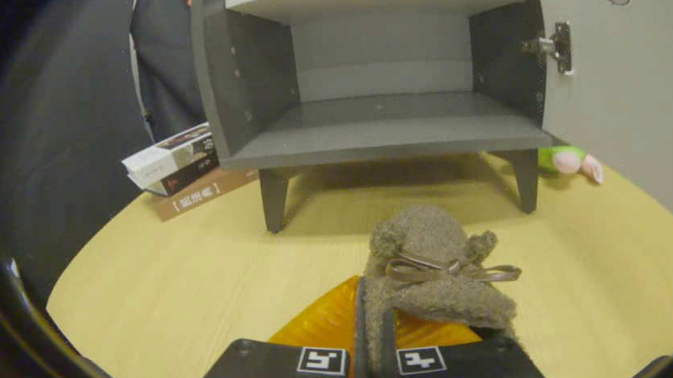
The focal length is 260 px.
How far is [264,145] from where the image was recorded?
0.259 meters

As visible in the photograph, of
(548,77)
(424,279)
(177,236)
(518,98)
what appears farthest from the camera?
(177,236)

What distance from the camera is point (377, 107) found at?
34.7cm

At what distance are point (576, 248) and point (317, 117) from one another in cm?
37.2

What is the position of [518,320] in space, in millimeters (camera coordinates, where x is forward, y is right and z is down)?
(143, 139, 126)

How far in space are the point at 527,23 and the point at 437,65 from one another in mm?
230

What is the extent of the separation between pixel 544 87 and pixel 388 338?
276 mm

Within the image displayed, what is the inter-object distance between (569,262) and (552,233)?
51mm

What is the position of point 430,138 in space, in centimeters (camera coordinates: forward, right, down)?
(21.2, 8.1, -5.0)

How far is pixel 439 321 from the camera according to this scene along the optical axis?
9.1cm

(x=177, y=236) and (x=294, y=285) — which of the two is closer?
(x=294, y=285)

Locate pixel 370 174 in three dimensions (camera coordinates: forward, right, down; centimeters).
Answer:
(41.5, 5.5, -2.6)

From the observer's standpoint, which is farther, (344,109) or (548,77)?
(344,109)

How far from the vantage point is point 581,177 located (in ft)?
0.936

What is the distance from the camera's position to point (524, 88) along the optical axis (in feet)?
0.736

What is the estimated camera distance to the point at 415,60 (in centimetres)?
38.7

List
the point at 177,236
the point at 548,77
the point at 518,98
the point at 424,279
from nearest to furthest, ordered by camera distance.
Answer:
the point at 424,279
the point at 548,77
the point at 518,98
the point at 177,236

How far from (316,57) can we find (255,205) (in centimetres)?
30.7

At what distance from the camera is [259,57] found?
0.285 m

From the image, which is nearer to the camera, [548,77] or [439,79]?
[548,77]

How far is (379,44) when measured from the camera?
37.6 cm

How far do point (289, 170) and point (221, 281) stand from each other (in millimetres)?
164

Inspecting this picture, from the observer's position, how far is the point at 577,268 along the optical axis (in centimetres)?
16.1
